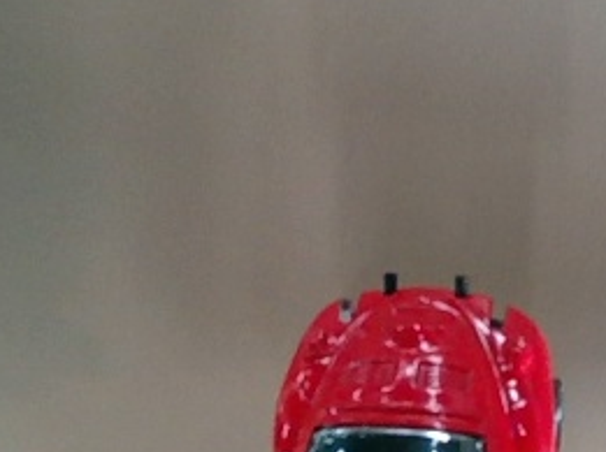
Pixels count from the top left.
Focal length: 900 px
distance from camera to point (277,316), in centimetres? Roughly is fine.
21
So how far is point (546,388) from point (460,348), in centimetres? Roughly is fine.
2
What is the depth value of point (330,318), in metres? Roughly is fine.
0.15
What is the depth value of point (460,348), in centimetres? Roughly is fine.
13
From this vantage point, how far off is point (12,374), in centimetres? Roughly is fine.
24
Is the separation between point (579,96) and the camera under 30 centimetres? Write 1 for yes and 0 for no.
1
